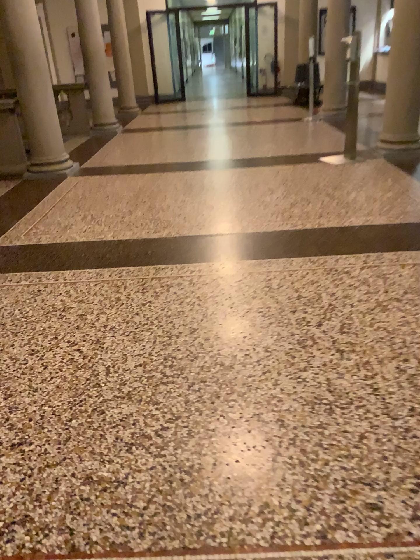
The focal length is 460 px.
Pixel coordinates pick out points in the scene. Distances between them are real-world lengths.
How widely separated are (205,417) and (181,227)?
2.14 meters

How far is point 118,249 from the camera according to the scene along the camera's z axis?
3.37 metres

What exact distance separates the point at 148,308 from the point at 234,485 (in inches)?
48.9

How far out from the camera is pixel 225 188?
457 centimetres

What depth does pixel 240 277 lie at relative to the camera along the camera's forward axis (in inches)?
111

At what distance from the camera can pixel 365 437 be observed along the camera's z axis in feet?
5.34

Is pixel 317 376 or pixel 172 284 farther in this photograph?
pixel 172 284

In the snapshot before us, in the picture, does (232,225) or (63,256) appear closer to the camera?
(63,256)

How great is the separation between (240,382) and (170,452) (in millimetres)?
448

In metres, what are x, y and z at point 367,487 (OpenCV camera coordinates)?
(0.49, 0.67, 1.45)

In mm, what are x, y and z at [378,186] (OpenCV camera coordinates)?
(1585, -823, 4348)

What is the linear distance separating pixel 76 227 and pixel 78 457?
8.33ft

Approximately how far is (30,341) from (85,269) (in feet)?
2.79

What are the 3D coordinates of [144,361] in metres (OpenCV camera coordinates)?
(-0.30, 0.40, 2.12)

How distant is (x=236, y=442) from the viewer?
1.65m

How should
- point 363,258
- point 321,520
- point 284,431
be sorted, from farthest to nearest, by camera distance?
point 363,258
point 284,431
point 321,520

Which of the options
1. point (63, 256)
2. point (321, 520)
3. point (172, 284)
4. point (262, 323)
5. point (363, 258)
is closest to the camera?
point (321, 520)

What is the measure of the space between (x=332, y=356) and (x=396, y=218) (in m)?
1.89

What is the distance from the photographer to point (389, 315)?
2318 millimetres

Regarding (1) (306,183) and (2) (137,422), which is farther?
(1) (306,183)

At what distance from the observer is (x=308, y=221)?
3.64 meters

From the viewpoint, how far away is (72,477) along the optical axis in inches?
61.4

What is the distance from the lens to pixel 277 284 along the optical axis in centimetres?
270
